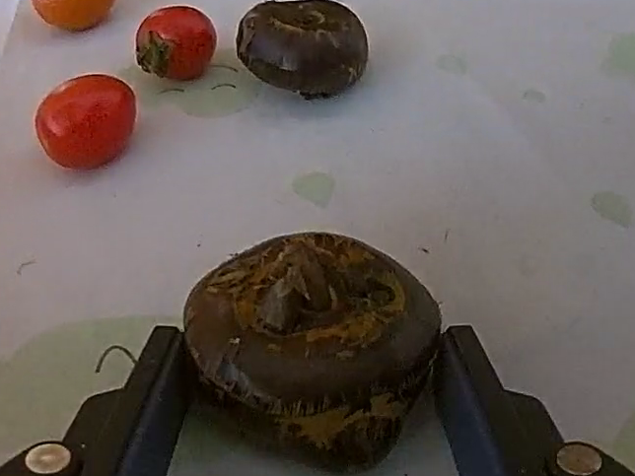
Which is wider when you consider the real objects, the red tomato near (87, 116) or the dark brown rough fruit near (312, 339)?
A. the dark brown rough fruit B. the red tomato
A
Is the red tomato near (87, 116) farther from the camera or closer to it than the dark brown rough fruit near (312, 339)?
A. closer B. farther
B
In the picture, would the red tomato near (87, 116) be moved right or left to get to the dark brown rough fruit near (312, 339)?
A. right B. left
A
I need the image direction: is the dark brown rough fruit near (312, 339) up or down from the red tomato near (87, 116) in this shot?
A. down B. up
A
